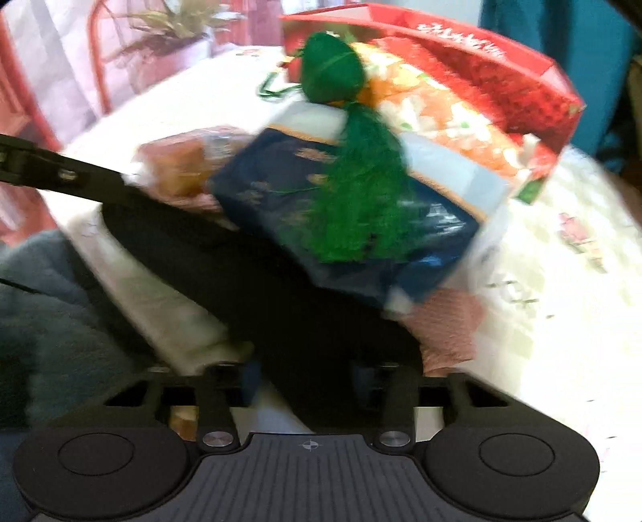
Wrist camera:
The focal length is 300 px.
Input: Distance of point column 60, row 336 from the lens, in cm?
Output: 15.1 centimetres.
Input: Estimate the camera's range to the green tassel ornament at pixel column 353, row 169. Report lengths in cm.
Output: 14.6 centimetres.
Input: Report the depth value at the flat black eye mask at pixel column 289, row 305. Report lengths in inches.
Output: 5.7 inches.
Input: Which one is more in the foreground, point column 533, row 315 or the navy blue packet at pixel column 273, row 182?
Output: The navy blue packet at pixel column 273, row 182.
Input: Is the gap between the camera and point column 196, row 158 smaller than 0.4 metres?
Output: Yes.
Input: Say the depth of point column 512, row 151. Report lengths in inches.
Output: 6.2 inches.
